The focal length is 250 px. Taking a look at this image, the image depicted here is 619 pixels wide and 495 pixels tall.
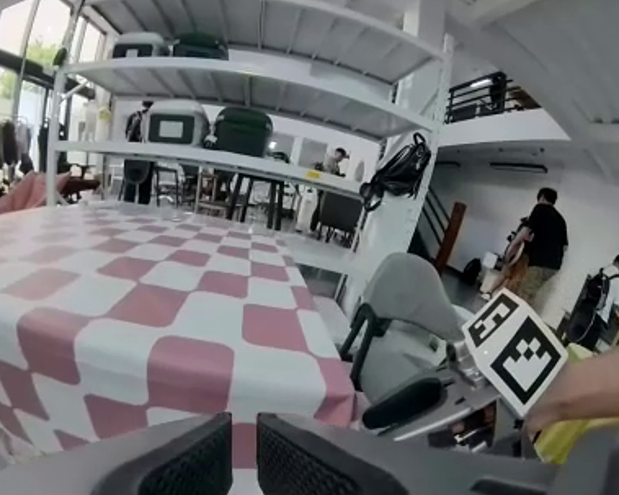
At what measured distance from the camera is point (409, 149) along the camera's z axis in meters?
1.280

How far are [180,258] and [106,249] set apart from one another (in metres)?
0.130

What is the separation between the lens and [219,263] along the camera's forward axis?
39.0 centimetres

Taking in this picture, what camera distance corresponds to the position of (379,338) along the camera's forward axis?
198.7 cm

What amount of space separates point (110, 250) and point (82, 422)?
278 mm

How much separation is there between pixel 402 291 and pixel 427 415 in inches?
34.41

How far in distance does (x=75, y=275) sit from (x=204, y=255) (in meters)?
0.223

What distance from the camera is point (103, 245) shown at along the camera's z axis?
32.5cm

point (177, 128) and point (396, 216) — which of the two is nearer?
point (177, 128)

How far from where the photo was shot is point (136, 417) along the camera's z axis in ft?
0.440

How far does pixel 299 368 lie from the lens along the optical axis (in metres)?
0.188

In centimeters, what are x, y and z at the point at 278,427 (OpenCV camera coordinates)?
(-0.9, 7.2, 8.3)

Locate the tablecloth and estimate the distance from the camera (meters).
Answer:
(129, 319), 0.173 meters

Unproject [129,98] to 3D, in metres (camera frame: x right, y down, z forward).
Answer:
(-1.166, -1.121, 1.345)

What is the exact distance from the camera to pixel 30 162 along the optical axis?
249.1 cm

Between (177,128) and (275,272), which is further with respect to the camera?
(177,128)

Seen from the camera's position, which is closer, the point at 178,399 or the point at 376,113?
the point at 178,399

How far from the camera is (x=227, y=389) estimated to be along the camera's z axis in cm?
15.3
